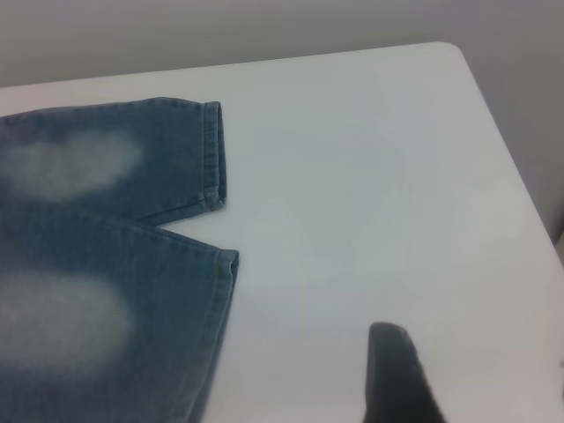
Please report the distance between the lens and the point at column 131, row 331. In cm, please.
about 48 cm
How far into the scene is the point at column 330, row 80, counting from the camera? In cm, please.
about 70 cm
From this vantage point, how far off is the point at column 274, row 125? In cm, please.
about 66 cm
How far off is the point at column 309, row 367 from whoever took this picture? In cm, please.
about 45 cm
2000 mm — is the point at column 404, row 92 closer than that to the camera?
yes
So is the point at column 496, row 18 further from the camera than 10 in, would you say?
yes
